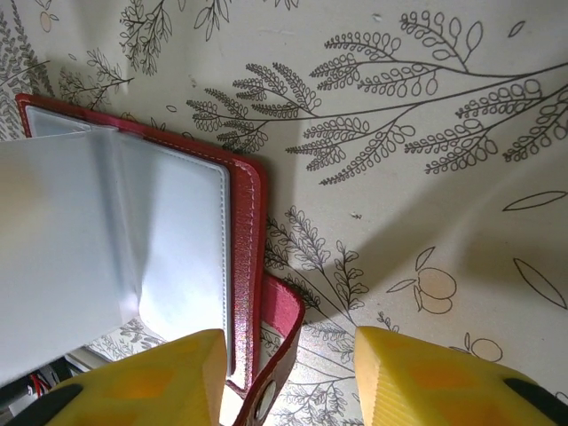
Query: Which is farther out, the surface at (207, 184) or the surface at (219, 341)?
Result: The surface at (207, 184).
Query: What's the camera depth reading for the surface at (388, 385)?
Result: 6.6 cm.
Query: Quick one: the surface at (520, 302) or the surface at (69, 206), which is farther out from the camera?
Result: The surface at (69, 206).
Query: What is the depth value of the surface at (406, 375)?
Result: 6.6 cm.
Query: Give me the range from the camera to the surface at (416, 344).
Result: 7.8 cm.
Query: how far is the surface at (416, 344) from the surface at (207, 184) in real life
Result: 7.7 cm.
